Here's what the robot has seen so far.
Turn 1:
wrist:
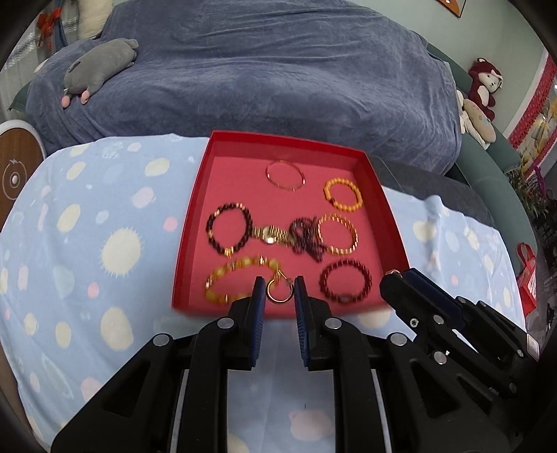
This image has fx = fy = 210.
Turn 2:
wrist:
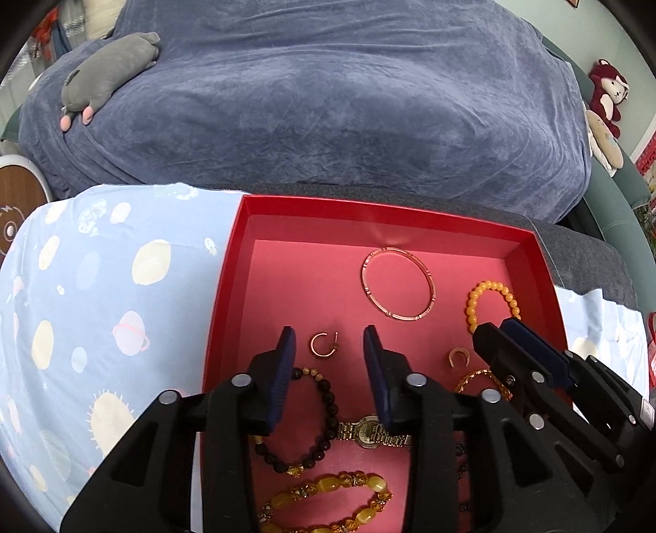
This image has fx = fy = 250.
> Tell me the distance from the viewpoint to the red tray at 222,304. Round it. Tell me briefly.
About 0.12 m.
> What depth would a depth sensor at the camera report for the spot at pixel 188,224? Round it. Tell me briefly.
About 0.19 m from the camera.
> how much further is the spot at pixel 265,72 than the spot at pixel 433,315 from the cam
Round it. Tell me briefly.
Close to 0.30 m.
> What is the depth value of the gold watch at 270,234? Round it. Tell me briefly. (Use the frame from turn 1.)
Roughly 0.25 m from the viewpoint.
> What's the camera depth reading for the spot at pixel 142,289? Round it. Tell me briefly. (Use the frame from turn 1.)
About 0.19 m from the camera.
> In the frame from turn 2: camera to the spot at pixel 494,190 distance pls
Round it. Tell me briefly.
Its depth is about 0.67 m.
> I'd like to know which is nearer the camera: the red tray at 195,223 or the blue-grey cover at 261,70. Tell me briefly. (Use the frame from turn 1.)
the red tray
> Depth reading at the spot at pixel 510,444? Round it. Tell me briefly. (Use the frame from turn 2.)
About 0.05 m.
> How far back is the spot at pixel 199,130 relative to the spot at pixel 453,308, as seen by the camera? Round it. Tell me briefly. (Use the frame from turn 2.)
I'd say 0.32 m.
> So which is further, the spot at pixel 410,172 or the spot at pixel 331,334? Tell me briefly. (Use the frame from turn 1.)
That's the spot at pixel 410,172.
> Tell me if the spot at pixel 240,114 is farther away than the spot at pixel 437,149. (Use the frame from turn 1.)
No
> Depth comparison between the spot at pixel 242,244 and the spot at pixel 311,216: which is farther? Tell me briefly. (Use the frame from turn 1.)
My answer is the spot at pixel 311,216.
